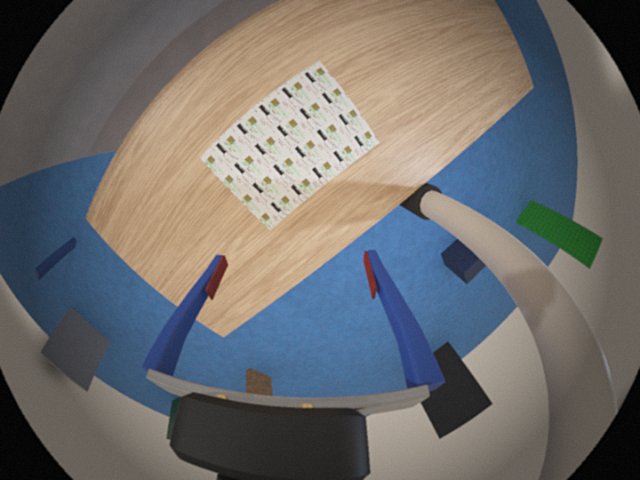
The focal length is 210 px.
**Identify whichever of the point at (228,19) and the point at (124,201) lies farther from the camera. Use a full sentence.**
Measured from the camera, the farther of the point at (228,19) and the point at (124,201) is the point at (228,19).

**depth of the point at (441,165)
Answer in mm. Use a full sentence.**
The depth of the point at (441,165) is 454 mm.

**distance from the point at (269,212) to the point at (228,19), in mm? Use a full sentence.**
The distance separating the point at (269,212) and the point at (228,19) is roughly 711 mm.

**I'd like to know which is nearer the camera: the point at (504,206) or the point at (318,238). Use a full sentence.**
Measured from the camera, the closer of the point at (504,206) and the point at (318,238) is the point at (318,238).

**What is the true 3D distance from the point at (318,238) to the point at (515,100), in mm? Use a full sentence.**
Measured in 3D, the distance from the point at (318,238) to the point at (515,100) is 819 mm.

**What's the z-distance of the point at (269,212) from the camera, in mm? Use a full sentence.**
In camera coordinates, the point at (269,212) has a depth of 426 mm.

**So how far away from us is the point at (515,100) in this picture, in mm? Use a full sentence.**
The point at (515,100) sits 394 mm from the camera.

